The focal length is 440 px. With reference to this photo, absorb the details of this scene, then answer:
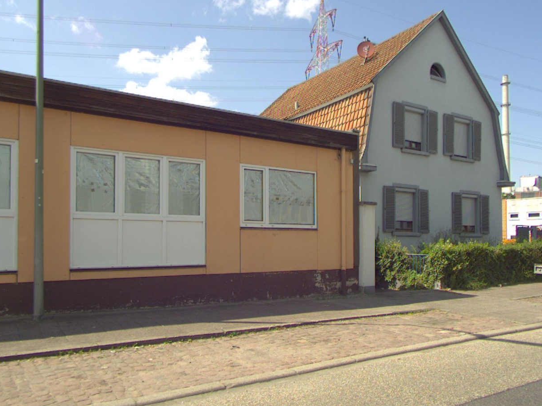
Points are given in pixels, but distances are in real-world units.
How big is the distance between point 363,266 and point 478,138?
1189 cm

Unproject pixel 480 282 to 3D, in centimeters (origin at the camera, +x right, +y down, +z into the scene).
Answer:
(645, 239, 1402)

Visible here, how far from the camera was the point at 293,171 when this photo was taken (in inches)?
431

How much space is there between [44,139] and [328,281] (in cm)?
725

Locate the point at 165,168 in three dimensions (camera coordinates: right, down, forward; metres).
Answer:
(-2.18, -0.68, 8.99)

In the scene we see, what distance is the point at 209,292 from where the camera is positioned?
9271 mm

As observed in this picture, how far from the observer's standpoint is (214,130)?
9.56 meters

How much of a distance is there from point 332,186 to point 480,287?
551 cm

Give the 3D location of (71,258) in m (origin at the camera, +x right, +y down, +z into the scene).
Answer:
(-3.63, 0.98, 7.70)

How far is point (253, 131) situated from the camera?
10.1 m

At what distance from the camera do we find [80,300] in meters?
7.72

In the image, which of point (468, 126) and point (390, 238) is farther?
point (468, 126)

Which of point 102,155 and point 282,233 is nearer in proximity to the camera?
point 102,155

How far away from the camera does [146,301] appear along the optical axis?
27.5 ft

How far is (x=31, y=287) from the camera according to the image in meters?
6.89

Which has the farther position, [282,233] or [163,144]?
[282,233]

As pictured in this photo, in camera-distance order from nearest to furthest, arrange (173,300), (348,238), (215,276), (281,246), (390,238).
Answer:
(173,300) → (215,276) → (281,246) → (348,238) → (390,238)

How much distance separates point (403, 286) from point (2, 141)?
411 inches

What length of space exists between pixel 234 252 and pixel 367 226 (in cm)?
409

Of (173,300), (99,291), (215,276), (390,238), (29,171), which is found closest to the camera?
(29,171)

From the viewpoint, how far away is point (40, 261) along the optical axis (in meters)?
7.35

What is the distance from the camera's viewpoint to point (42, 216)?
7.43 metres

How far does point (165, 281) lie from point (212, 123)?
11.1ft
